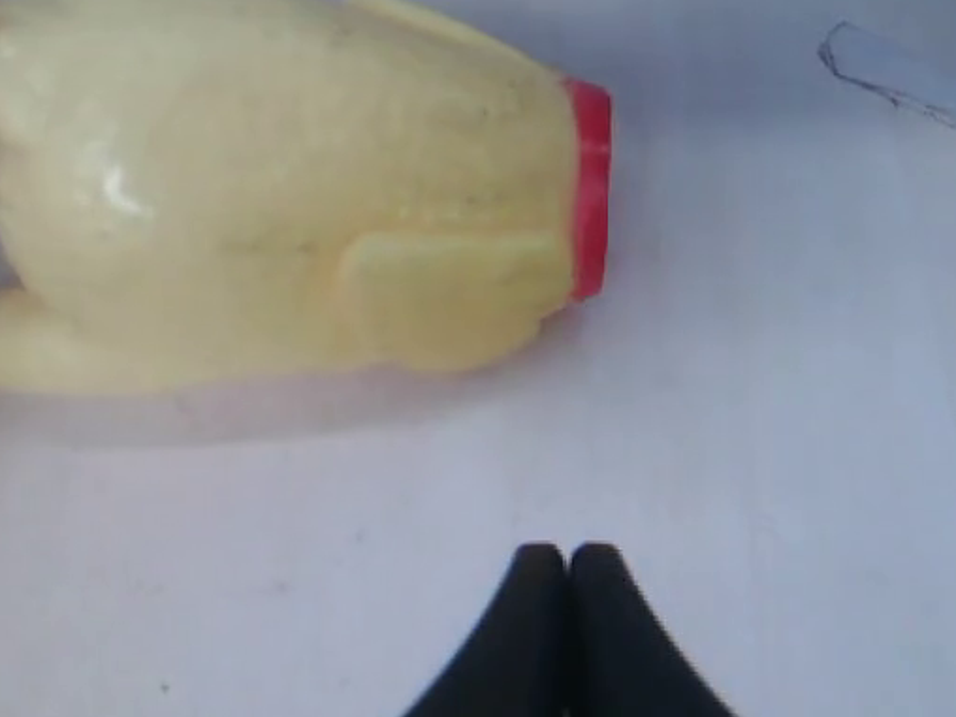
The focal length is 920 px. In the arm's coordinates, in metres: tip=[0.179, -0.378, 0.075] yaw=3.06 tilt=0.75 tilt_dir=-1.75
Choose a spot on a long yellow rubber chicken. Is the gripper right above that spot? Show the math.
Long yellow rubber chicken: pixel (251, 177)
Going straight down, the gripper lands at: (531, 663)
Offset right in the picture ≈ -0.057 m
Offset up in the picture ≈ 0.082 m
Picture right, in the arm's axes = (cos(yaw), sin(yaw)) = (cos(3.06), sin(3.06)) = (-0.997, 0.082)
Picture up, in the arm's axes = (-sin(yaw), cos(yaw)) = (-0.082, -0.997)
Move = offset right × picture right + offset up × picture up = -0.057 × (-0.997, 0.082) + 0.082 × (-0.082, -0.997) = (0.050, -0.086) m
Goal = tip + move = (0.179, -0.378) + (0.050, -0.086) = (0.229, -0.464) m
Length of the move = √(0.050² + (-0.086)²) = 0.099 m
Lined up (within 0.02 m)? 0.099 ≥ 0.02, so no
